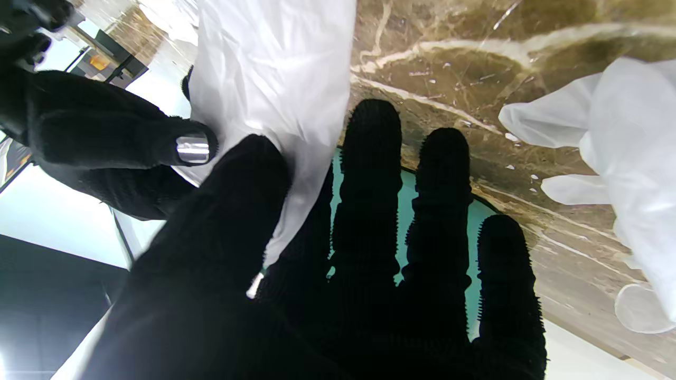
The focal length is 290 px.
- camera range to the spot at (524,296): 11.7 cm
- more remote of the spot at (460,196) and the spot at (580,261): the spot at (580,261)
- depth at the spot at (134,182): 16.2 cm
- camera depth of the spot at (508,127): 13.0 cm
